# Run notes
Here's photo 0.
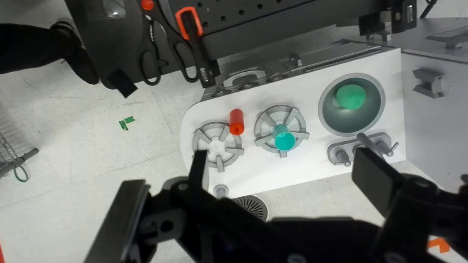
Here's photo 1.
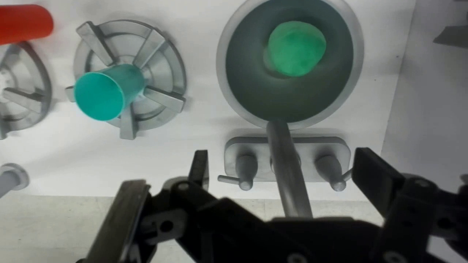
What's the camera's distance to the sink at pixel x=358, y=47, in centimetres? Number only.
31.9
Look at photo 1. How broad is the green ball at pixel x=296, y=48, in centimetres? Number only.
7.2
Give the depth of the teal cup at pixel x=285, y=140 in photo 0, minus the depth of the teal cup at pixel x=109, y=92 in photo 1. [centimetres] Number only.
36.4
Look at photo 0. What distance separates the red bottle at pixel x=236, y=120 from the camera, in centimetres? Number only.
64.6
